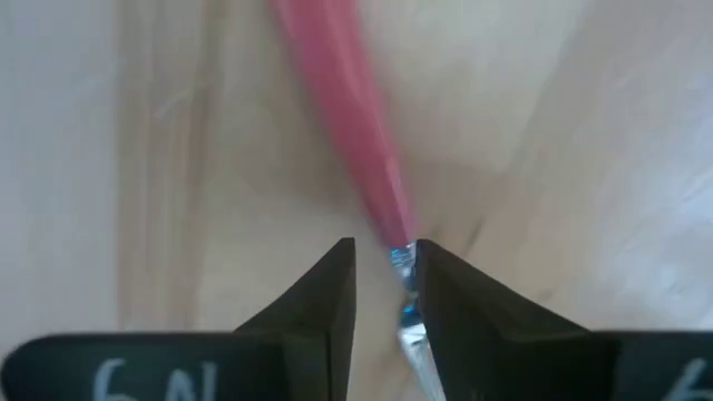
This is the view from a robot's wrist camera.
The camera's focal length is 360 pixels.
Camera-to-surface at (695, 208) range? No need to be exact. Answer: 14 cm.
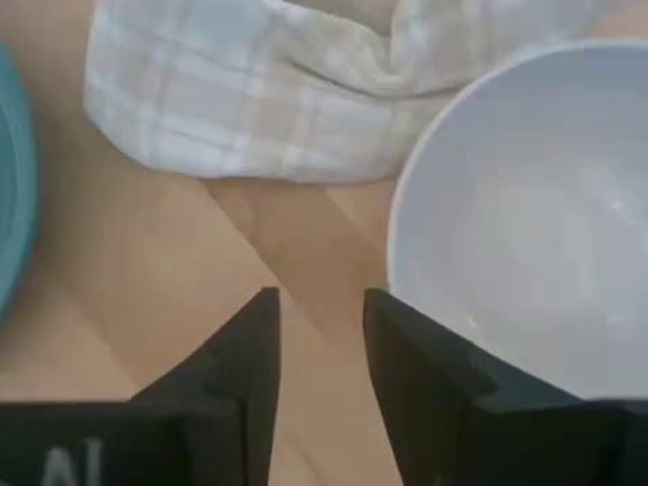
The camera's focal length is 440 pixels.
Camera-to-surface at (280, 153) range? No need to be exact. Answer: 21 cm.
